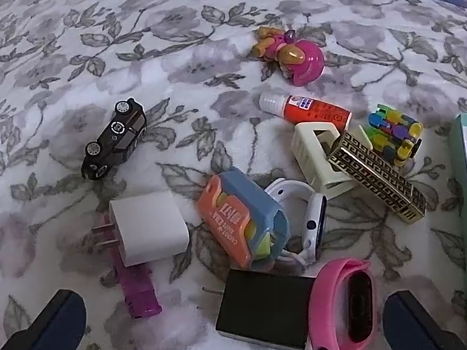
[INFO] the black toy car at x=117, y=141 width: 2.8 cm
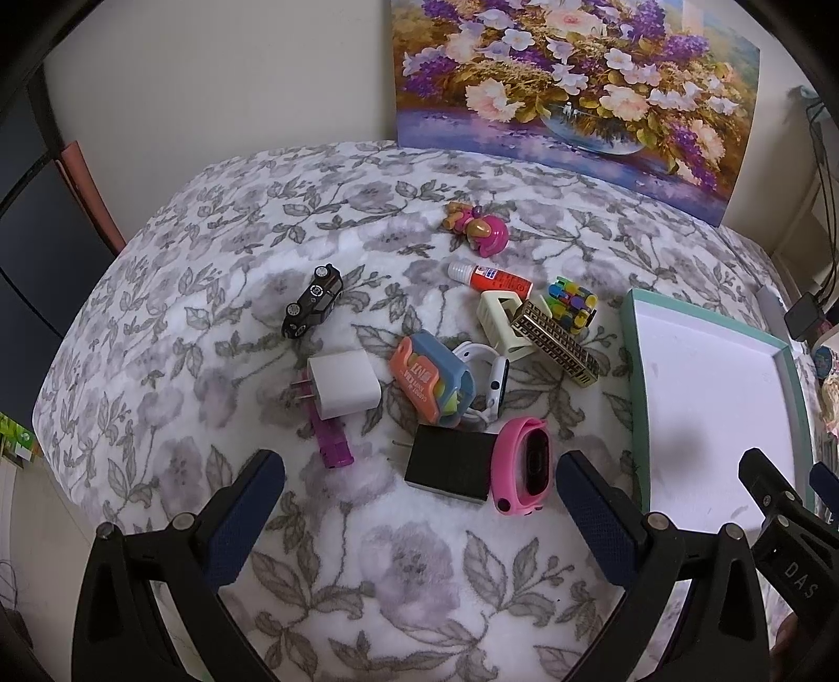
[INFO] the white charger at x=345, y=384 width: 4.5 cm
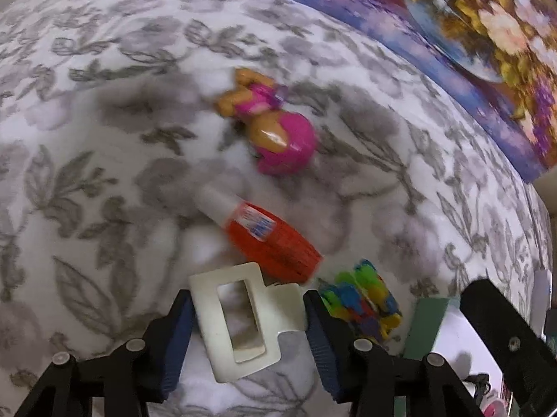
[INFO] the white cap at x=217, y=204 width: 1.6 cm
